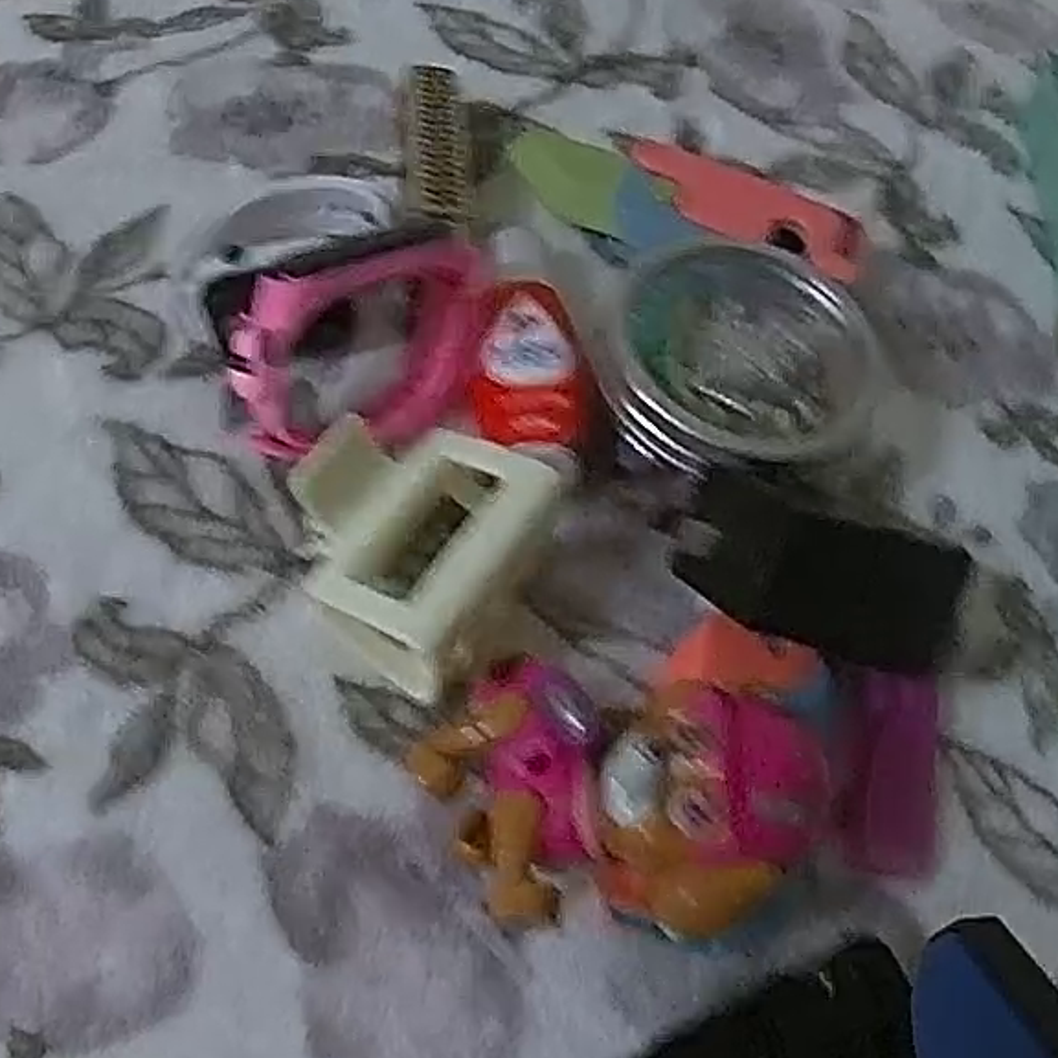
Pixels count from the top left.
Query: If this picture were projected onto a screen, which side would the pink watch case near (337, 344) be on for the audience in front: left or right?
A) right B) left
Result: B)
Query: If the image were mistakenly rotated 180 degrees, which side of centre would the round metal tin near (741, 353) land on, left or right?
A) right B) left
Result: B)
